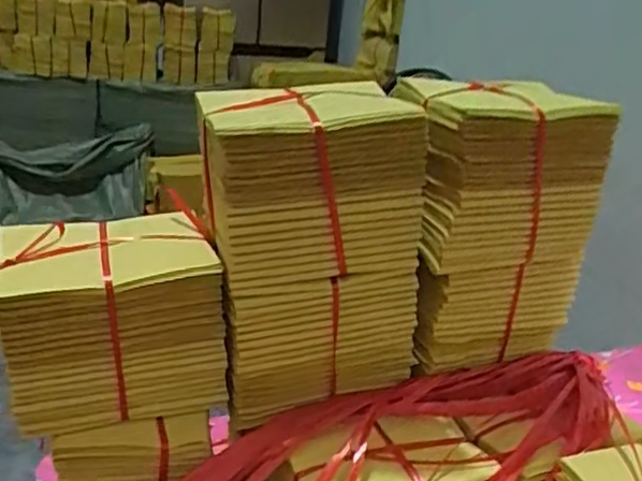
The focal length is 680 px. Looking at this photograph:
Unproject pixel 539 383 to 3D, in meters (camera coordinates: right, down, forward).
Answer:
(0.201, 0.132, 0.627)

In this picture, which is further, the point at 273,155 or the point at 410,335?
the point at 410,335

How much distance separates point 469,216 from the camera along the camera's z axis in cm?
54.5

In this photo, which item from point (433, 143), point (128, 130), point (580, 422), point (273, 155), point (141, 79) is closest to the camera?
point (273, 155)

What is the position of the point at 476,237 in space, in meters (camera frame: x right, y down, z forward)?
(0.128, -0.002, 0.562)

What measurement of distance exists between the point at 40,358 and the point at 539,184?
1.359 feet

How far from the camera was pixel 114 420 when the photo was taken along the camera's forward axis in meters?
0.537

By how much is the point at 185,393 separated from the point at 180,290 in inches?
3.64

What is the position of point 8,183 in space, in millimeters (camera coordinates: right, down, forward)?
(-1173, -215, 2548)

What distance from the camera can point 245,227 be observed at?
1.654 ft

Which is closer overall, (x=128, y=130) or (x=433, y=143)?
(x=433, y=143)

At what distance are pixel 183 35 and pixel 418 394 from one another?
1.632 meters

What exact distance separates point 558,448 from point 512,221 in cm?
19.3

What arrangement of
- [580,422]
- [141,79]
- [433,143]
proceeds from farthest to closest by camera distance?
[141,79] > [580,422] > [433,143]

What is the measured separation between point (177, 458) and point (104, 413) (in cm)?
6.7

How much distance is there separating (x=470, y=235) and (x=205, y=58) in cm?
194.2

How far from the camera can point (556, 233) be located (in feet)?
1.959

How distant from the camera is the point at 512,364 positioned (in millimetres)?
639

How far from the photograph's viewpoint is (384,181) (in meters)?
0.523

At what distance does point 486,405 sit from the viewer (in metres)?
0.594

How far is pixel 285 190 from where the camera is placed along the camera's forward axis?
1.618 feet

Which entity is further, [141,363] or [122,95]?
[122,95]

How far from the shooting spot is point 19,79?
93.47 inches
